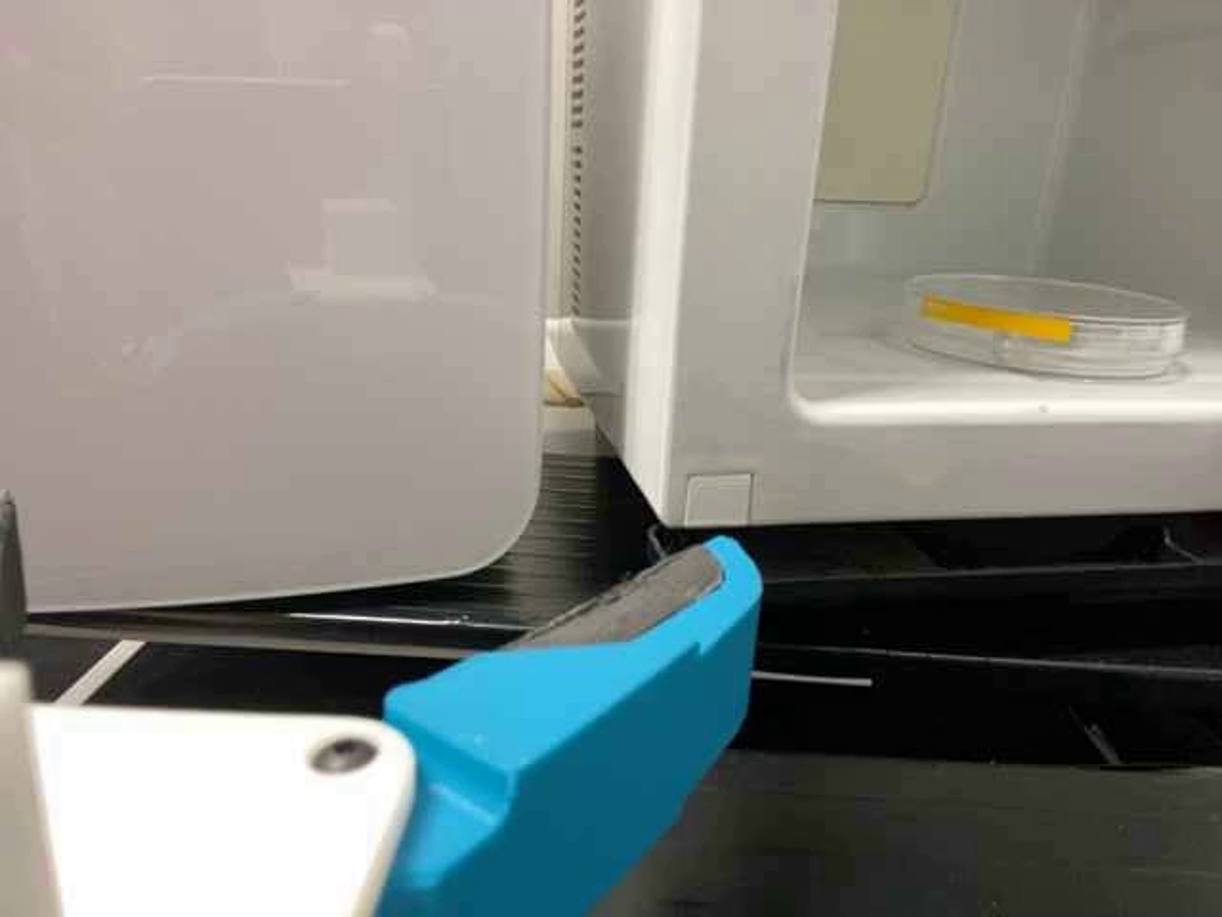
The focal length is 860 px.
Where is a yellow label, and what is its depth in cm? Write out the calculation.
Pixel: (944, 310)
Opposite edges: (925, 308), (1074, 332)
Size in the image = √((1074 − 925)² + (332 − 308)²) = 151 px
Real size ≈ 5.0 cm
Depth = focal length × real size ÷ size in the image = 860 × 5.0 ÷ 151 = 28.5 cm
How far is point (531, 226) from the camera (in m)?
0.23
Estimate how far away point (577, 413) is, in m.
0.39
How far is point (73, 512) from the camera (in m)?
0.24
